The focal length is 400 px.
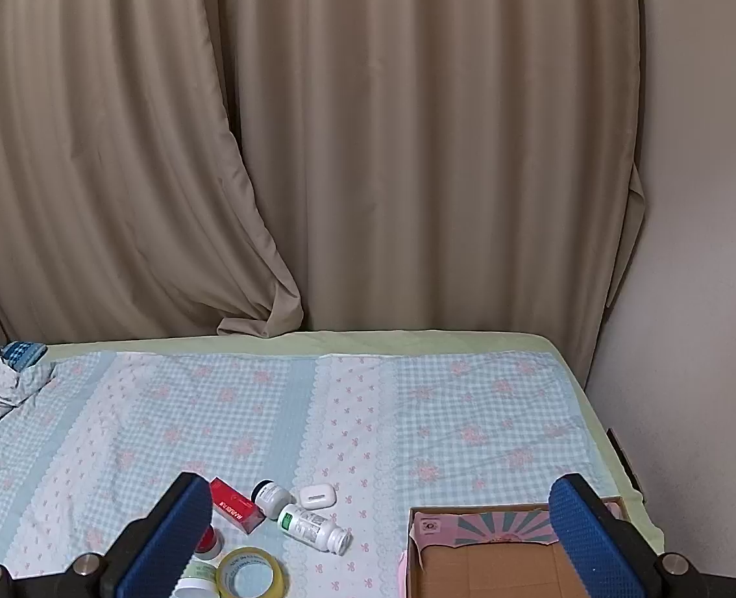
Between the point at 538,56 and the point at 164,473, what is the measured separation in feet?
3.643

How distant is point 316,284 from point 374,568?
0.668 m

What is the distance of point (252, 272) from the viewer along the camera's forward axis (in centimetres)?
94.4

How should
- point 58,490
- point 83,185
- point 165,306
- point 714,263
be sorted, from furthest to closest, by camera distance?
point 165,306
point 83,185
point 58,490
point 714,263

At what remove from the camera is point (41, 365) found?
2.853 ft

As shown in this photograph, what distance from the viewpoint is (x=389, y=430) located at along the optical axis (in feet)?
2.281

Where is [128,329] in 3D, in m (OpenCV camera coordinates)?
(-0.703, 0.064, 1.031)

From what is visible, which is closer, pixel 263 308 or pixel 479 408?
pixel 479 408

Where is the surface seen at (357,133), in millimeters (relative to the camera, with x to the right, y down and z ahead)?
(-25, -364, 827)

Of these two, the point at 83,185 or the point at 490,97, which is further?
the point at 83,185

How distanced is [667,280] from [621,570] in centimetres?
81.1

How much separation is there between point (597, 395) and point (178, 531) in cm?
111.6

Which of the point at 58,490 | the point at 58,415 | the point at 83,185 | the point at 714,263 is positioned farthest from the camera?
the point at 83,185

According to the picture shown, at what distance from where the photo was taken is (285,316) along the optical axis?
0.975m

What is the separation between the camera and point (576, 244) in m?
0.862

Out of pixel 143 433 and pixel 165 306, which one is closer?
pixel 143 433

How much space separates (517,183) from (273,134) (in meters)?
0.556

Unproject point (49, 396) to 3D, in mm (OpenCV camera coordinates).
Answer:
(-869, 219, 810)

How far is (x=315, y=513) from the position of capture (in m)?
0.519

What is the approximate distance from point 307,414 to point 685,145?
0.906 m

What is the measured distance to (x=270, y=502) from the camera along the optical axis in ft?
1.756

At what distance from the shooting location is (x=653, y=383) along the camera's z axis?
68.6 cm

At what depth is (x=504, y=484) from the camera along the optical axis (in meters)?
0.566
